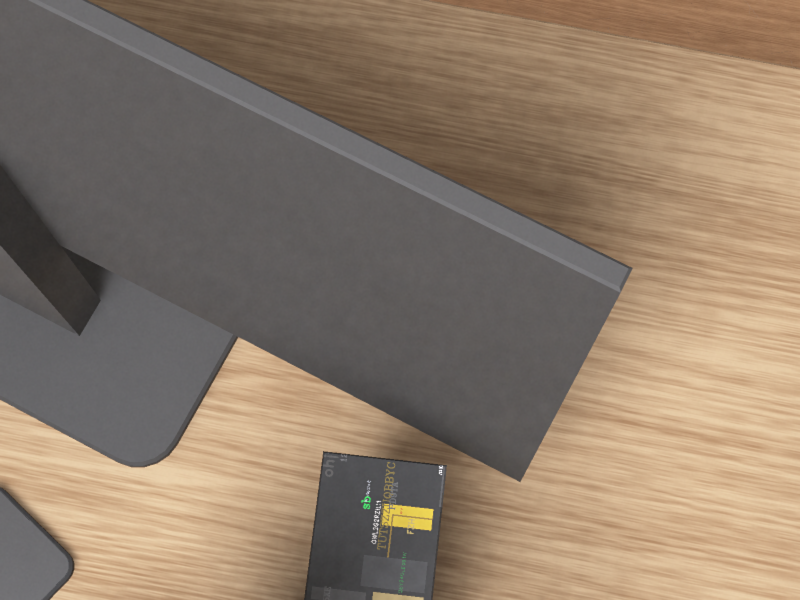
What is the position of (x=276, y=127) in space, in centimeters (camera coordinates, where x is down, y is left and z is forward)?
(-5.0, 3.6, 43.6)

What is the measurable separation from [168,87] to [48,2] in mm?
42

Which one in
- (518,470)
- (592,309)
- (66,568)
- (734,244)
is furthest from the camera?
(734,244)

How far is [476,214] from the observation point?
424mm

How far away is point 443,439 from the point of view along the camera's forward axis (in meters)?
0.771

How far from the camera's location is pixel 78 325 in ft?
2.917

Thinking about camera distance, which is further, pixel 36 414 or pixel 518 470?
pixel 36 414

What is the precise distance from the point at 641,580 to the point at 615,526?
34 mm

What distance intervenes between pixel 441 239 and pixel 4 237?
335 mm

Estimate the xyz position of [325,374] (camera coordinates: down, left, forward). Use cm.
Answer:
(3.8, 3.8, 76.8)

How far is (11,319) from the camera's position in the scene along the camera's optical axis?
0.903 m

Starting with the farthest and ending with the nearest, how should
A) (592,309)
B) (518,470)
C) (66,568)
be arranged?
(66,568), (518,470), (592,309)

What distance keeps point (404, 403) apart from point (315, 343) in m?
0.058

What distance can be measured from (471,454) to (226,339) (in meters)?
0.198

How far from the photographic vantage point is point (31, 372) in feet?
2.936

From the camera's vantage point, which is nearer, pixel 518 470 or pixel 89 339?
pixel 518 470

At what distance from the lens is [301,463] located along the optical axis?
0.891m

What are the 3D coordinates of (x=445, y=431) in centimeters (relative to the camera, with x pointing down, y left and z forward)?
(6.5, -2.2, 74.7)

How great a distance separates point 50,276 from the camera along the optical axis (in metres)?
0.807

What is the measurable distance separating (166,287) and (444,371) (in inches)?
7.89

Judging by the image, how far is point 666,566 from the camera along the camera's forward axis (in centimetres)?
87.5

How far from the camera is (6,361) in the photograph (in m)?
0.897
